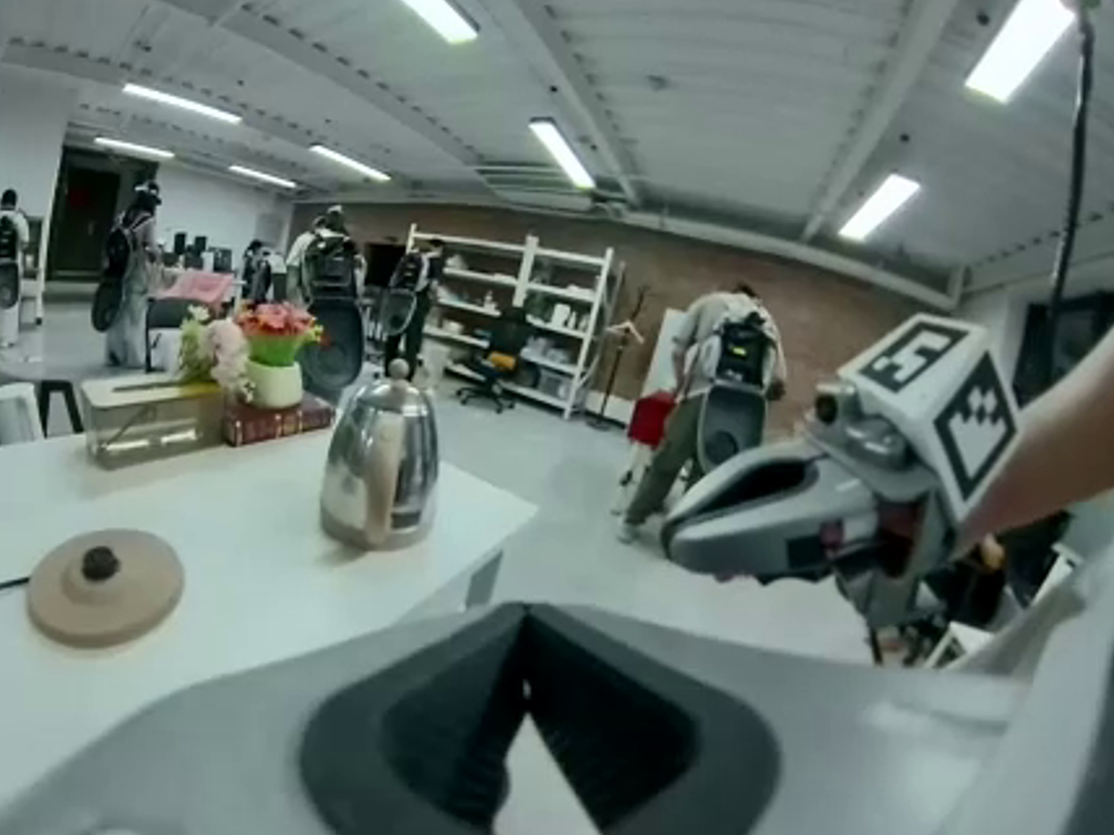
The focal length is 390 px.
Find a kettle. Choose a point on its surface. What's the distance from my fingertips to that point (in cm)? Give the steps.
Where the fingertips would meet: pixel (537, 596), depth ≈ 11.0 cm
Kettle: pixel (381, 464), depth ≈ 41.7 cm
Forward = object depth - fingertip depth = 41.7 - 11.0 = 30.7 cm
Right of the fingertips ≈ -15.0 cm
Down from the fingertips ≈ -0.1 cm
Total distance = sqrt(forward^2 + right^2 + down^2) = sqrt(30.7^2 + (-15.0)^2 + (-0.1)^2) = 34.2 cm
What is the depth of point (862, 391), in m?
0.17
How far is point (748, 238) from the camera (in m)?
3.69
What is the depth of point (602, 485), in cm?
297.1
